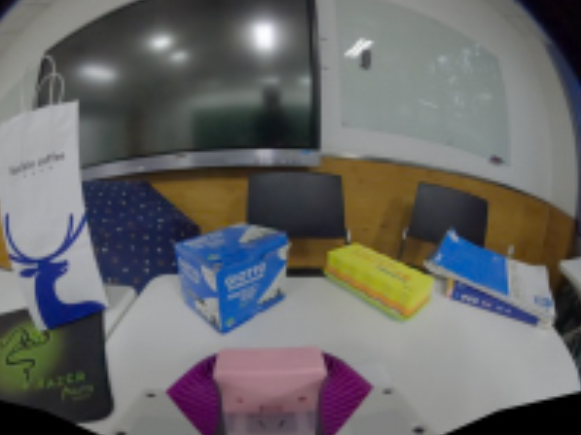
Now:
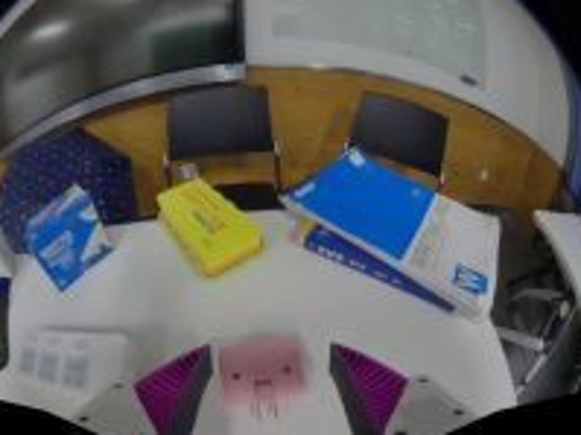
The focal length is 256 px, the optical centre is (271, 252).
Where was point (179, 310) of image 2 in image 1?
[391, 344]
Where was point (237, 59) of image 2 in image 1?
[313, 146]
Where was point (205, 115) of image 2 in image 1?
[286, 197]
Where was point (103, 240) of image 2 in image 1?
[281, 286]
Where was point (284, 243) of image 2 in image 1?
[436, 295]
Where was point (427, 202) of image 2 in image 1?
[504, 264]
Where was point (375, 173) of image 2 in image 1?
[468, 247]
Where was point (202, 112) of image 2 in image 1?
[283, 194]
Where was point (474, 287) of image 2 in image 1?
[545, 305]
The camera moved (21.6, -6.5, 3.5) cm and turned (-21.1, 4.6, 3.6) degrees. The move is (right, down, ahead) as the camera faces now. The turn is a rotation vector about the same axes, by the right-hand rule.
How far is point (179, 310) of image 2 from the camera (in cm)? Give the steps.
In image 1: (391, 344)
Lens distortion: too large to triangulate
Estimated depth ≈ 25.2 cm
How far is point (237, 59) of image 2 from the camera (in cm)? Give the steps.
In image 1: (313, 146)
Lens distortion: too large to triangulate
Estimated depth ≈ 85.1 cm
